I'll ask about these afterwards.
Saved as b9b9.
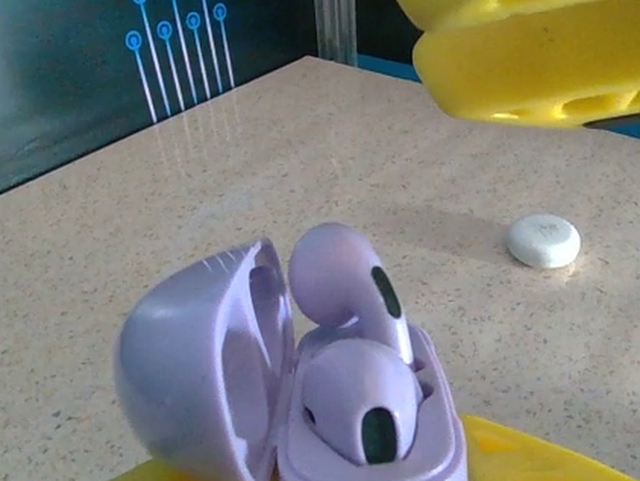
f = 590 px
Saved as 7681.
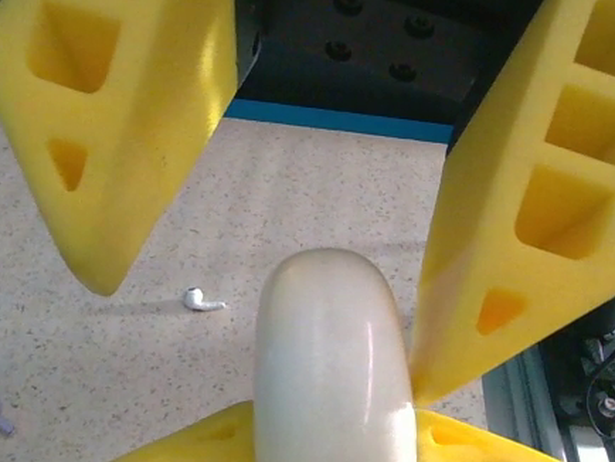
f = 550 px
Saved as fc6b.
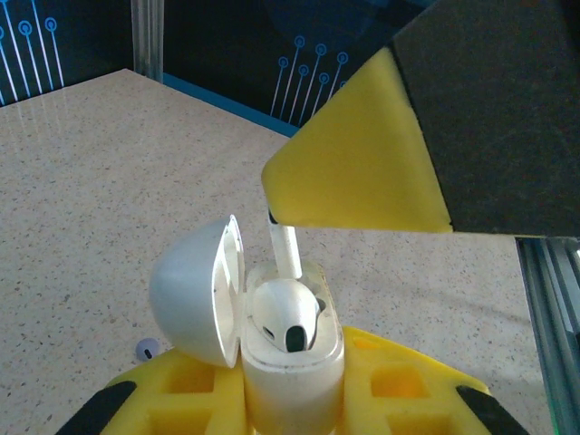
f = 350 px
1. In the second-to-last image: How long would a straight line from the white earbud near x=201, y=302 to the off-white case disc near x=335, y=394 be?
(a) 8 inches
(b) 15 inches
(b)
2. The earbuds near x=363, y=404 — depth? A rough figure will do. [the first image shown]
2 inches
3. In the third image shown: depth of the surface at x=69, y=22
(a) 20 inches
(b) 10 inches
(a)
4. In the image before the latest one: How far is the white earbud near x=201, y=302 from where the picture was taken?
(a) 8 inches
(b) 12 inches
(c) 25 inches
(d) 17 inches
(d)
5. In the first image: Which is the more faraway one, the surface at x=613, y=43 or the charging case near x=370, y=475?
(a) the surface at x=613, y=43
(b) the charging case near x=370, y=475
(a)
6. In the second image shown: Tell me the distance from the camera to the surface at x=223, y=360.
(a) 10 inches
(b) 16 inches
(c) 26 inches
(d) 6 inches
(b)
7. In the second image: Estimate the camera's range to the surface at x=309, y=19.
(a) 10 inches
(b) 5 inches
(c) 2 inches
(b)
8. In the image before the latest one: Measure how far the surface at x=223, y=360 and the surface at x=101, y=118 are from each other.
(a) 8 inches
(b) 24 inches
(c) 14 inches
(c)
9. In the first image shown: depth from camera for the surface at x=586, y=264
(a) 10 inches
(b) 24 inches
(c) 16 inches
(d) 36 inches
(c)
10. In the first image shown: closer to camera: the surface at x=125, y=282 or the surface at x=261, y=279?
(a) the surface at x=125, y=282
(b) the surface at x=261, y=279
(b)
